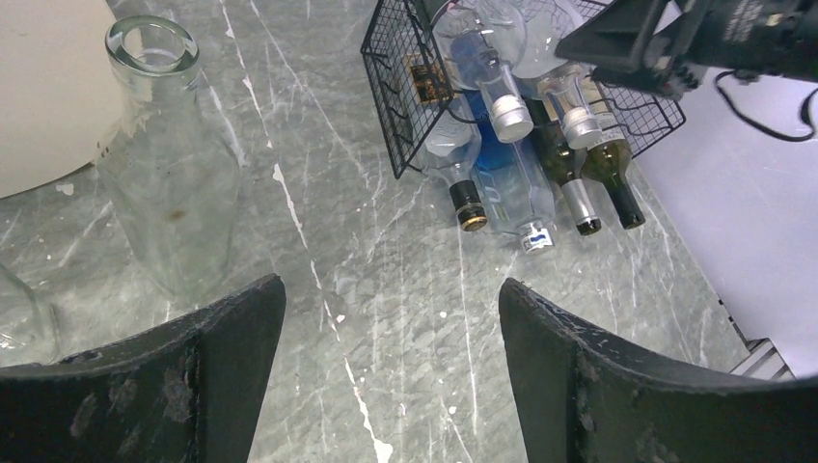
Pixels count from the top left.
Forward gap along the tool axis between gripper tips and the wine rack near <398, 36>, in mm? ~429 mm
